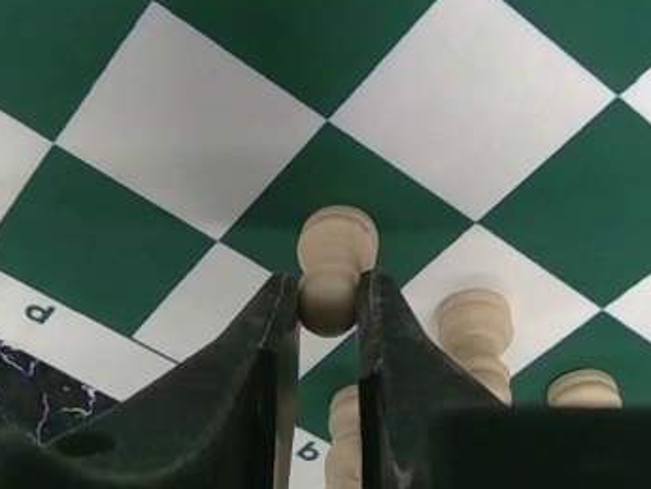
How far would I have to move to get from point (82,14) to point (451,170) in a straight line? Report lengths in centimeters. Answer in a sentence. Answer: The distance separating point (82,14) and point (451,170) is roughly 7.2cm.
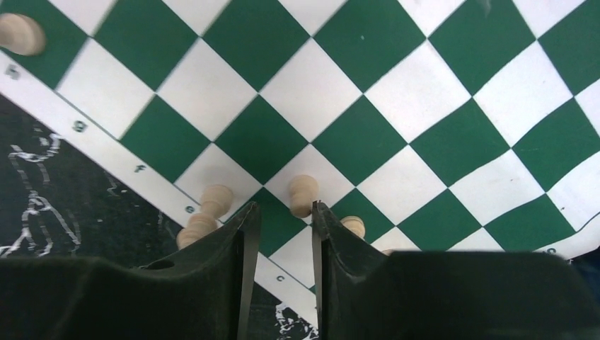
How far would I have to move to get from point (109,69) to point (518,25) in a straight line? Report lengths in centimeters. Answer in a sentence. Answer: The distance separating point (109,69) and point (518,25) is roughly 19.5cm.
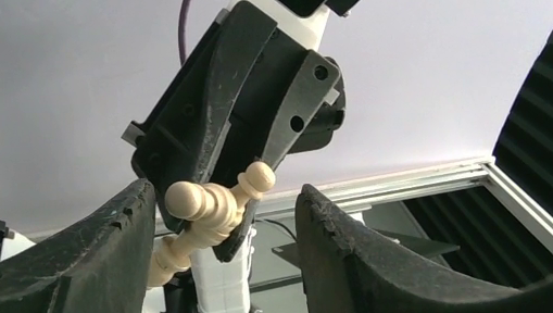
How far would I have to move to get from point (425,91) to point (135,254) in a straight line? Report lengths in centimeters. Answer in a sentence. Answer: The distance separating point (425,91) and point (135,254) is roughly 75.8cm.
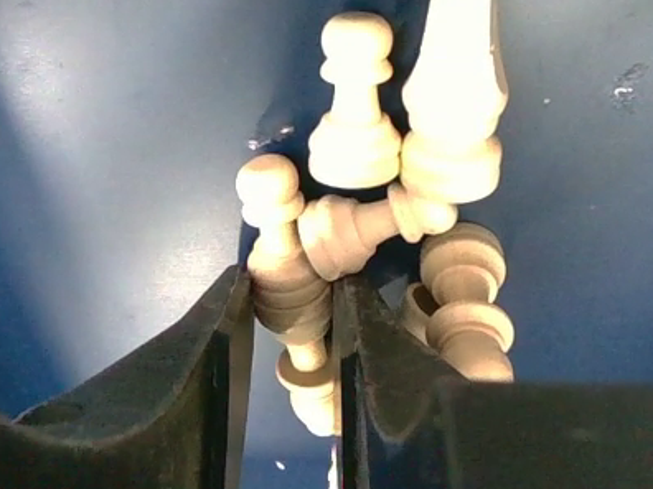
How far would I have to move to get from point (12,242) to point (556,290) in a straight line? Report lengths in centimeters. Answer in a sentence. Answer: The distance separating point (12,242) and point (556,290) is roughly 11.5cm.
